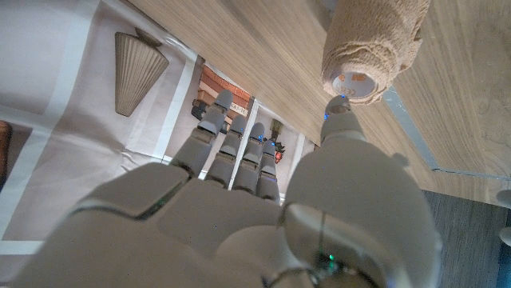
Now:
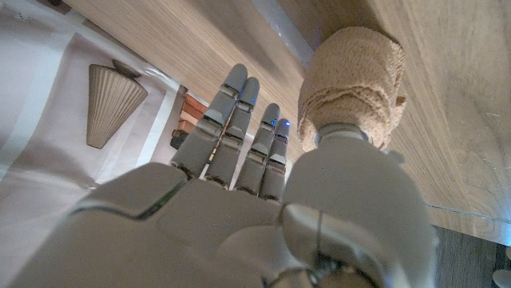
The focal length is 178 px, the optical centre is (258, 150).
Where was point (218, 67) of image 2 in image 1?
[240, 29]
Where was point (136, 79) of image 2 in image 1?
[157, 48]
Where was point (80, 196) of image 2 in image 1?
[113, 160]
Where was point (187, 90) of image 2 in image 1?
[204, 60]
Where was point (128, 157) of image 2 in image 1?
[154, 125]
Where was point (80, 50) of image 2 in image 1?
[106, 18]
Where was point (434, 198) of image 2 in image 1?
[449, 161]
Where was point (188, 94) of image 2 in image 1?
[206, 64]
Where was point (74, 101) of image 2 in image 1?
[103, 69]
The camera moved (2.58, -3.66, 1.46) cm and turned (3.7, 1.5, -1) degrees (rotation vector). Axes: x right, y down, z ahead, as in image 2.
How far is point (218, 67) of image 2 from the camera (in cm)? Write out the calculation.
Same point in image 1: (240, 29)
Lens distortion: small, but non-square pixels can throw off triangulation
Estimated depth ≈ 24.3 cm
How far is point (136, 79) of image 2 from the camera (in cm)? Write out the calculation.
Same point in image 1: (157, 48)
Lens distortion: small, but non-square pixels can throw off triangulation
Estimated depth ≈ 30.2 cm
